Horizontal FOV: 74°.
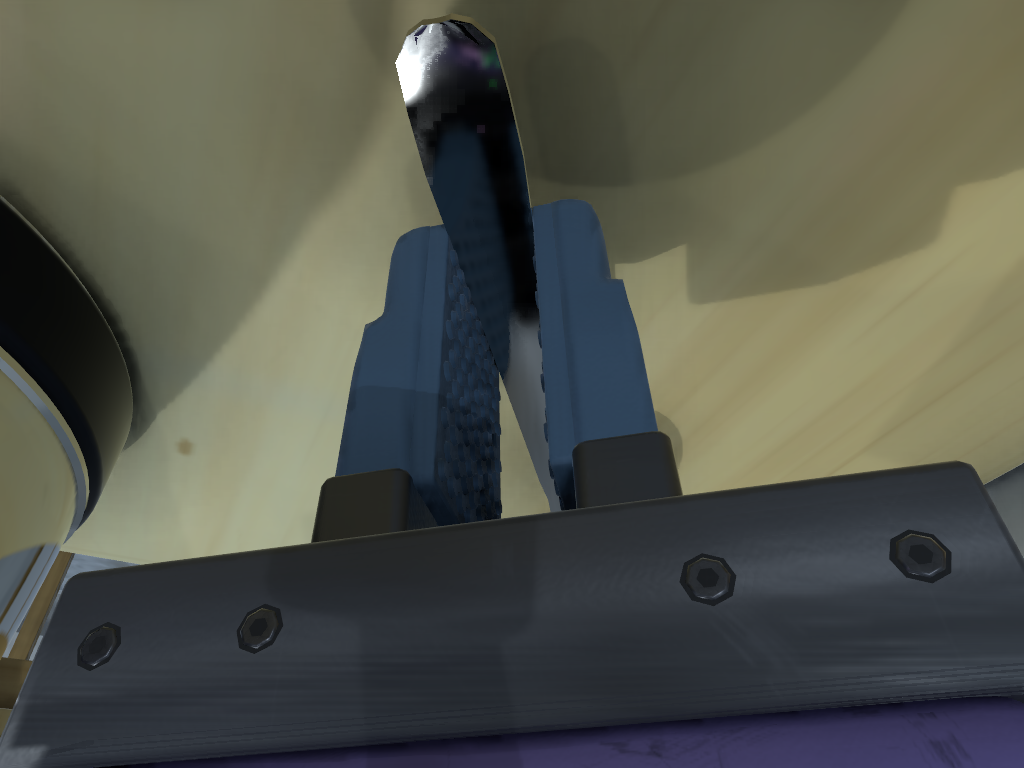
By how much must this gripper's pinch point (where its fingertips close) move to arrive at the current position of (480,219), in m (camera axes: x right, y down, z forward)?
(-0.005, -0.010, -0.018)

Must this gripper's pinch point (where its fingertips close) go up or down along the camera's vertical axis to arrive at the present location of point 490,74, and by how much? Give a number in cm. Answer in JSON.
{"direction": "up", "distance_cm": 2.6}

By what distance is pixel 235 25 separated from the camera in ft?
0.370

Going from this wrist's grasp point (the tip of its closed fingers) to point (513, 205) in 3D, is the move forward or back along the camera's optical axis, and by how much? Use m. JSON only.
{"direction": "back", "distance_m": 0.020}

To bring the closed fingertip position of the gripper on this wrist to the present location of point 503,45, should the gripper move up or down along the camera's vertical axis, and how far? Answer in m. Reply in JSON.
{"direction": "up", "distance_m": 0.040}

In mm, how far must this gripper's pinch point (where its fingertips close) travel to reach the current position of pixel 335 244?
43

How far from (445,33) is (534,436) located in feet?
0.274

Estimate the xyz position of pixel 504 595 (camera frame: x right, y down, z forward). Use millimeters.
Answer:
(-1, 20, 64)

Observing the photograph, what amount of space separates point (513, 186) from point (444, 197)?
11 mm

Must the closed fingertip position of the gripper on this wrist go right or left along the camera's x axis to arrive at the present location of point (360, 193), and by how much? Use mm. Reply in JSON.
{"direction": "left", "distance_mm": 31}

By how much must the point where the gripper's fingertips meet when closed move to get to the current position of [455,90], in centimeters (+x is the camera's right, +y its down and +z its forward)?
(-0.8, -2.4, -3.3)

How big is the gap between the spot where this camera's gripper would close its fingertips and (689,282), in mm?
48

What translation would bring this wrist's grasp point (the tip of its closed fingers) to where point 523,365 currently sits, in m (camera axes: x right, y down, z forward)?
(0.002, 0.013, 0.005)

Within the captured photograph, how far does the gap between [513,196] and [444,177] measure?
11 millimetres

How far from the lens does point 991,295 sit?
0.161 metres

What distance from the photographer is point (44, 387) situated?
5.46 inches

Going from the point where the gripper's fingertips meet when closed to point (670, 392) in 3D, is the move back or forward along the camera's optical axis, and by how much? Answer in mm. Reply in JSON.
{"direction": "forward", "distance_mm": 56}

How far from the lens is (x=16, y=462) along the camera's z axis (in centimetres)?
13.2

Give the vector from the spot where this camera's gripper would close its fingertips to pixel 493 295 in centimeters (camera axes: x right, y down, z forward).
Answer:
(-0.4, 0.1, -0.7)

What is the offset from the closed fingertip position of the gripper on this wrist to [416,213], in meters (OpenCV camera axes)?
(-0.020, -0.018, 0.011)
